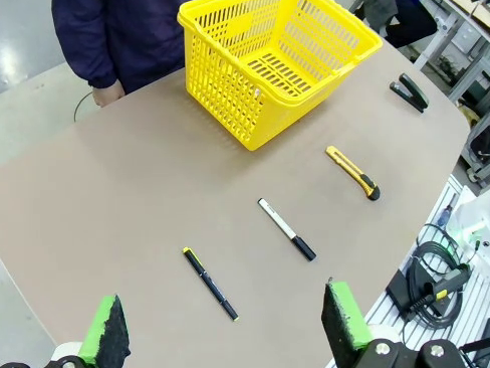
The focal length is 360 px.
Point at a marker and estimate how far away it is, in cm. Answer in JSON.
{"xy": [288, 228], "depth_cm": 59.8}
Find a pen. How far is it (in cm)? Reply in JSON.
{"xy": [211, 284], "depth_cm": 52.7}
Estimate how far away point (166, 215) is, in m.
0.576
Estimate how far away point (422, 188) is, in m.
0.717
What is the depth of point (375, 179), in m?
0.697
